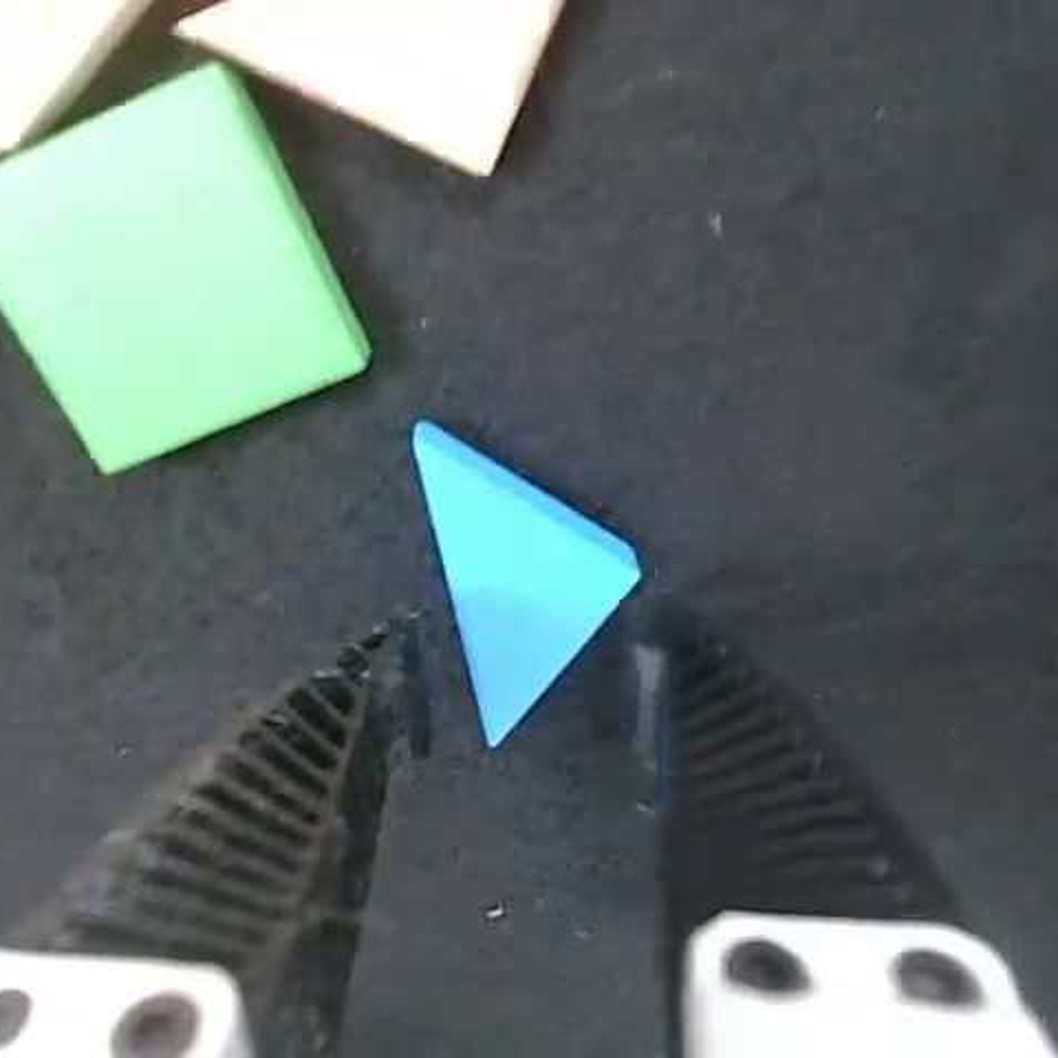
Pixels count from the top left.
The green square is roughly 3.8 cm across.
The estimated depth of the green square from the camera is 11.9 cm.
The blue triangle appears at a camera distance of 13.6 cm.
